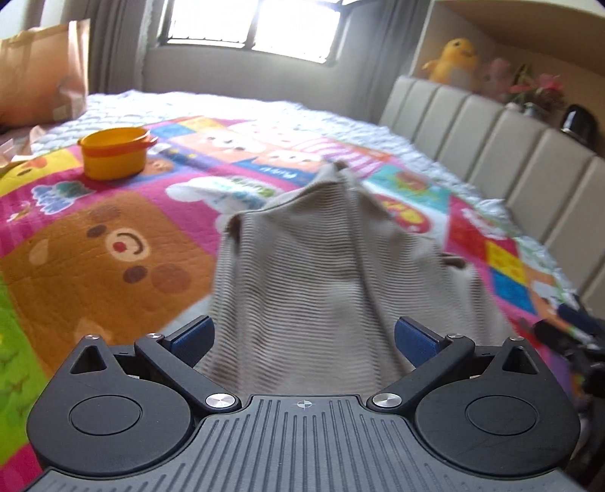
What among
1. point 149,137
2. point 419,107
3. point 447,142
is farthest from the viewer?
point 419,107

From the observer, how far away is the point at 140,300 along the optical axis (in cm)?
19.6

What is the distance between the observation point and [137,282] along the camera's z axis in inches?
8.13

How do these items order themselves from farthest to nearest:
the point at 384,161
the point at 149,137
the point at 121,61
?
the point at 121,61 > the point at 384,161 > the point at 149,137

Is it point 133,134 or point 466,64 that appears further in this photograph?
point 466,64

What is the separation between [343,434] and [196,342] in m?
0.082

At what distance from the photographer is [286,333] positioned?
0.672 ft

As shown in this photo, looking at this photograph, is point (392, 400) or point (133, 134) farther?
point (133, 134)

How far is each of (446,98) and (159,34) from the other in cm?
191.2

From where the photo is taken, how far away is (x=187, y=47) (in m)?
1.501

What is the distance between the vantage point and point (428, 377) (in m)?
0.069

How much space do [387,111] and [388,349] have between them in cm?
140.6

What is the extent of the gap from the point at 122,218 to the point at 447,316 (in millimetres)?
350

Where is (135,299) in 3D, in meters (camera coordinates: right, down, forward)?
(-0.133, 0.039, 0.195)

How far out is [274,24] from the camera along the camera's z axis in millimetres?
1604

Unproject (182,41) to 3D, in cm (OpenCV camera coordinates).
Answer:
(-87.7, -153.6, 151.4)

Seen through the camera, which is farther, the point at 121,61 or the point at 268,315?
the point at 121,61

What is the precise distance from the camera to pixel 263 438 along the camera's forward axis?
49mm

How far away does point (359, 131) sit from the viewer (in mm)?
1016

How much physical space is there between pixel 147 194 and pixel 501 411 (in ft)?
1.193

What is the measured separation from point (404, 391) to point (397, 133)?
53.69 inches

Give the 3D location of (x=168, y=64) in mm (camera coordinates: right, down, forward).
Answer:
(-962, -1334, 1533)

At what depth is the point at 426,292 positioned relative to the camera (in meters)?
0.277
